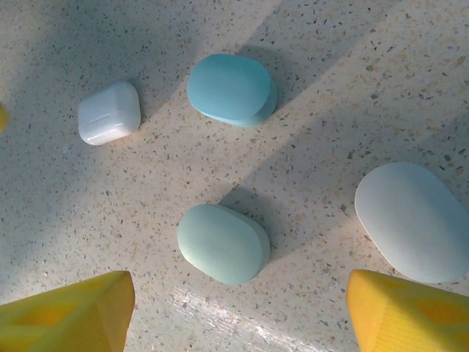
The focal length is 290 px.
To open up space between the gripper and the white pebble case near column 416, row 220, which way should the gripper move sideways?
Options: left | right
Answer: left
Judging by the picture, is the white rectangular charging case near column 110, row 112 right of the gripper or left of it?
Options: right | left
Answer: left
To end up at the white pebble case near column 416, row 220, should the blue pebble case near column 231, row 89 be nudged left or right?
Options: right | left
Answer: right
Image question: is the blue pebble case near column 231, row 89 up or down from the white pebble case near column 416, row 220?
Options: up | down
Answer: up
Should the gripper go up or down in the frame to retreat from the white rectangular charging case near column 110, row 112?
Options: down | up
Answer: down
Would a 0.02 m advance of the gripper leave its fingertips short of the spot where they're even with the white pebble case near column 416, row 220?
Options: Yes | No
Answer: Yes
